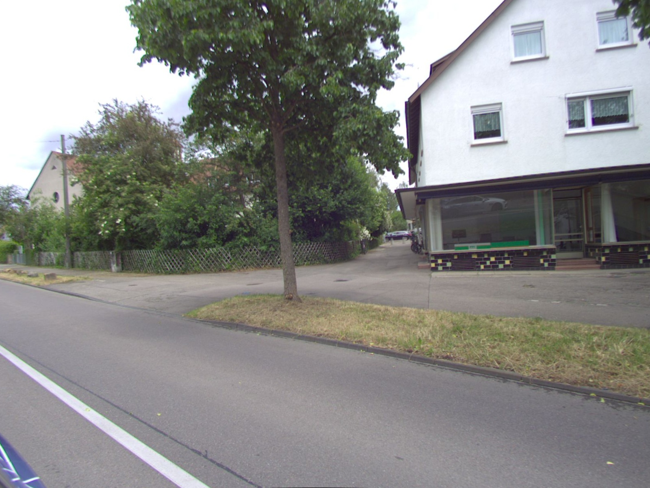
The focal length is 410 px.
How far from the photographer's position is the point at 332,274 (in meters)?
16.3

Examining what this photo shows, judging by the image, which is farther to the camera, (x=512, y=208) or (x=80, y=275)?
(x=80, y=275)

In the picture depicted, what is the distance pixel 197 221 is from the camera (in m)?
20.0

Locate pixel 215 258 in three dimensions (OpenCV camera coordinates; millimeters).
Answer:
(-5338, 694, 19604)

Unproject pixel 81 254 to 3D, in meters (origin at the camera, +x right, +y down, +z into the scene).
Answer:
(-16.20, 0.67, 26.73)

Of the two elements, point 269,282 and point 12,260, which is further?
point 12,260

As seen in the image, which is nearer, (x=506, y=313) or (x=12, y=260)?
(x=506, y=313)

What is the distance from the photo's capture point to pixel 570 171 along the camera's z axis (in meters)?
12.3

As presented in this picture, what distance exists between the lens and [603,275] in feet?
37.9

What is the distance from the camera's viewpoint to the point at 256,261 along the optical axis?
65.0ft

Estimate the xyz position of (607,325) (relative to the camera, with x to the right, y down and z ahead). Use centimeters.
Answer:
(398, 112, 576)

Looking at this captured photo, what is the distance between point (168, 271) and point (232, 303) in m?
11.6

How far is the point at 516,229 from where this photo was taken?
1920 cm

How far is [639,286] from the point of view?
9291 millimetres

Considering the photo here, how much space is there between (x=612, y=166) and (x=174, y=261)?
725 inches

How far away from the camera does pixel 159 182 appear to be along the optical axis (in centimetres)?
2419

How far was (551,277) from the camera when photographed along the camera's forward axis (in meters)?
11.8

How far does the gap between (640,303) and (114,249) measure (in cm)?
2542

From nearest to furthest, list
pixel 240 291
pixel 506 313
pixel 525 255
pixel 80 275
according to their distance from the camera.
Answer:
1. pixel 506 313
2. pixel 240 291
3. pixel 525 255
4. pixel 80 275

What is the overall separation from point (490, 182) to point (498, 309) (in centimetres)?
649

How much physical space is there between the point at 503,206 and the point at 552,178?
21.4 ft

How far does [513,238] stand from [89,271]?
24.5 metres

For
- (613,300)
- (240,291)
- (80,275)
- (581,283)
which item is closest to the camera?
(613,300)
